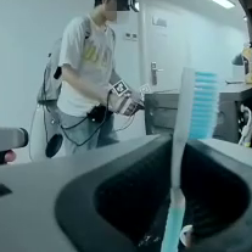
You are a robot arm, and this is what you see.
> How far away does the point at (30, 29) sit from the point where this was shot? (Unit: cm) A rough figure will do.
175 centimeters.
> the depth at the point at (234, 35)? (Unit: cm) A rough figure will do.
369 centimeters.
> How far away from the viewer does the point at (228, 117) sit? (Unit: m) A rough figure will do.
0.60 meters.
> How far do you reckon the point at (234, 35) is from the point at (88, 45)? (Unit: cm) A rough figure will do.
430 centimeters.
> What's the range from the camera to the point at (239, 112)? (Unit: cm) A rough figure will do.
58 centimeters.
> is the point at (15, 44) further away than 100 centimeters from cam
Yes.
